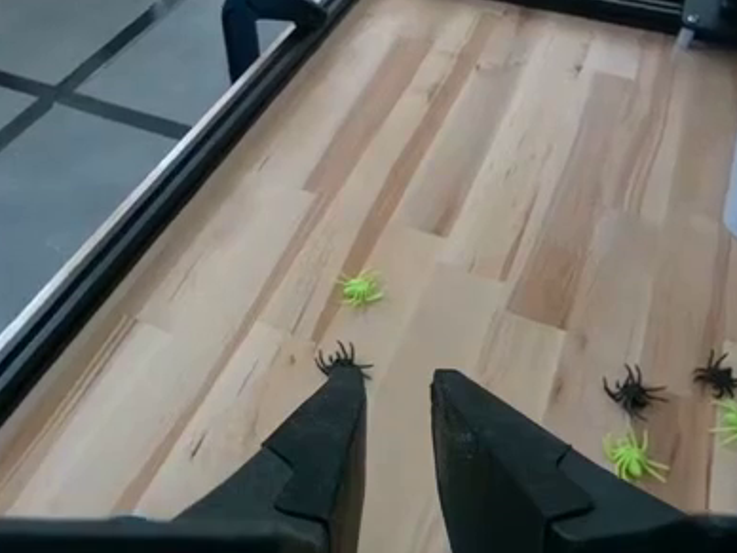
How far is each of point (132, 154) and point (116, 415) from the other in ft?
5.55

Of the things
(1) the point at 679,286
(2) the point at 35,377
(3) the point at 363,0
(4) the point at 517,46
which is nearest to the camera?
(2) the point at 35,377

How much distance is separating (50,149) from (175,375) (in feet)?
5.98

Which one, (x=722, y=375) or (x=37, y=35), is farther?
(x=37, y=35)

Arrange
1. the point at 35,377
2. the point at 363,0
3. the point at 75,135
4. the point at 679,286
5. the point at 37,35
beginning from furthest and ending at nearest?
the point at 37,35 → the point at 75,135 → the point at 363,0 → the point at 679,286 → the point at 35,377

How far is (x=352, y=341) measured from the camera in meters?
0.37

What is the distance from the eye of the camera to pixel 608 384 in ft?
1.17

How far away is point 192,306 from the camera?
1.277 ft

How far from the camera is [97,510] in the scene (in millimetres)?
306

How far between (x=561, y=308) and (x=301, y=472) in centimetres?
34.8

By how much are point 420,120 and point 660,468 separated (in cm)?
31.6

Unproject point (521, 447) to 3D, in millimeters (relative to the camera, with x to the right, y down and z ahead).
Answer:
(19, 21, 75)

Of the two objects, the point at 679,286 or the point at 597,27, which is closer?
the point at 679,286

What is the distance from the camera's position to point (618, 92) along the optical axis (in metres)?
0.54

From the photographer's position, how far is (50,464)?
32.1 centimetres

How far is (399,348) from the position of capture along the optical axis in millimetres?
371

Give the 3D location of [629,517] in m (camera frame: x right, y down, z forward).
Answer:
(0.026, 0.024, 0.060)

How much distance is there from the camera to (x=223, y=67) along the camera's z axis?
2.17m

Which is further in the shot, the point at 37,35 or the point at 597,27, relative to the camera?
the point at 37,35

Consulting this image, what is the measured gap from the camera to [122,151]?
1878mm

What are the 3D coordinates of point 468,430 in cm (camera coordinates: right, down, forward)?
(1.3, 2.0, 8.1)

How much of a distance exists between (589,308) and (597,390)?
5.9cm

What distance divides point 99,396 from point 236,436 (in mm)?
86
